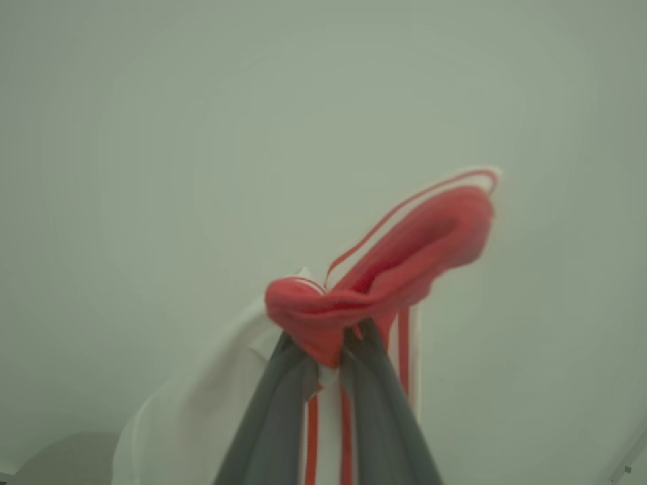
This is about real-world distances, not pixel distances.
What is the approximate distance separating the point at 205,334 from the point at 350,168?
395 mm

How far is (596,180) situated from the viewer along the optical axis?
52.9 centimetres

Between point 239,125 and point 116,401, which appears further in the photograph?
point 116,401

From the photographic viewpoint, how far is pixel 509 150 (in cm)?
60.6

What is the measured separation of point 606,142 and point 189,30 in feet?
2.214

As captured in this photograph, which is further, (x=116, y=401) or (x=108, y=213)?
(x=116, y=401)

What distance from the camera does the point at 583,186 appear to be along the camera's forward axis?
0.536 meters

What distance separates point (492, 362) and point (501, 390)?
0.068 m

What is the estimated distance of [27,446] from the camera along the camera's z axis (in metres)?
0.594

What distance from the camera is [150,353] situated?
0.596m

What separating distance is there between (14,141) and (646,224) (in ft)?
3.245

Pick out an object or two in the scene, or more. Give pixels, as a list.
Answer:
- jersey (393, 269)

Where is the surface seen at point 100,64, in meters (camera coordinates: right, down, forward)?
(-0.315, -0.252, 0.454)

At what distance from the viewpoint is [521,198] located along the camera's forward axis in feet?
1.825

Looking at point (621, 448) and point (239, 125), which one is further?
point (621, 448)

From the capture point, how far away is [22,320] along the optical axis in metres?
0.526

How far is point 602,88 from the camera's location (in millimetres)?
540

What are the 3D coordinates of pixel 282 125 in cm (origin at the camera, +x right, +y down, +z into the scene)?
(-6.8, -18.8, 53.3)
